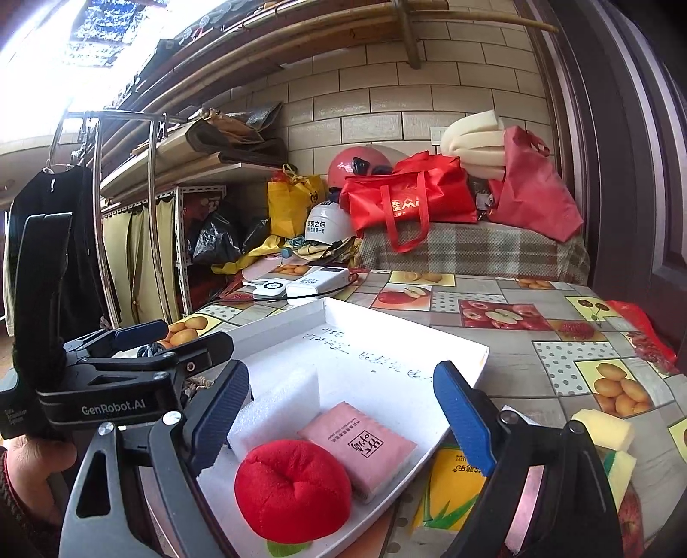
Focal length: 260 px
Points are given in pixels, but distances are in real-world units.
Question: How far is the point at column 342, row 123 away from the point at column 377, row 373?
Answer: The distance is about 1.109 meters.

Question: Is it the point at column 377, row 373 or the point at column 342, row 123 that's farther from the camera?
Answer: Looks like the point at column 342, row 123.

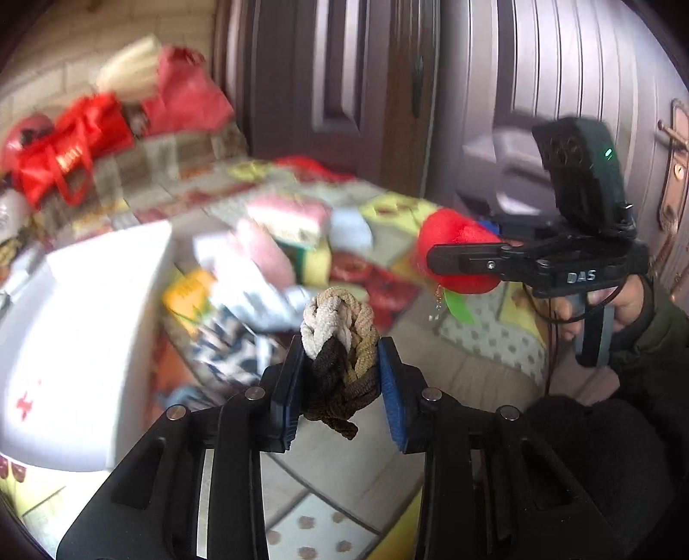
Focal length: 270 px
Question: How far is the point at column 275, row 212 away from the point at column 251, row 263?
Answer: The distance is about 0.055 meters.

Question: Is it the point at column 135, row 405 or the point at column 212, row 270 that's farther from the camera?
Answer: Looks like the point at column 212, row 270.

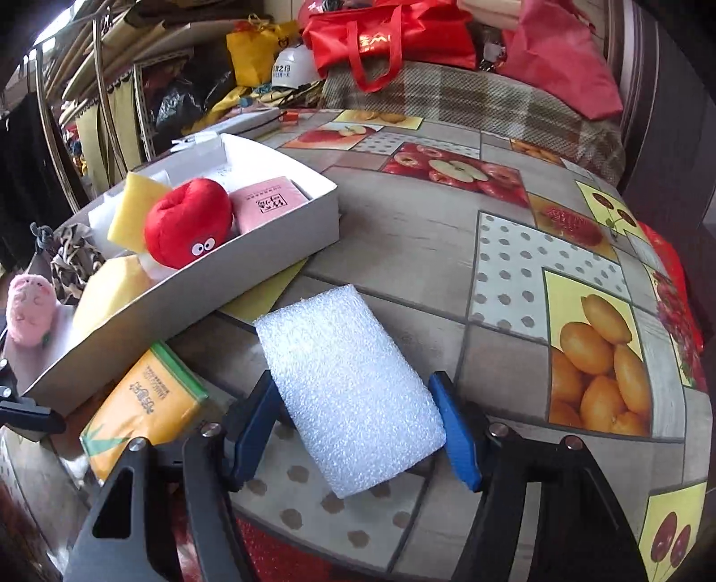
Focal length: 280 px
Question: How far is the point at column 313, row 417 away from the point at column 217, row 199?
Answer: The distance is about 0.141 meters.

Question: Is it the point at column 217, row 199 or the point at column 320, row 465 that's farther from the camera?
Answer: Looks like the point at column 217, row 199.

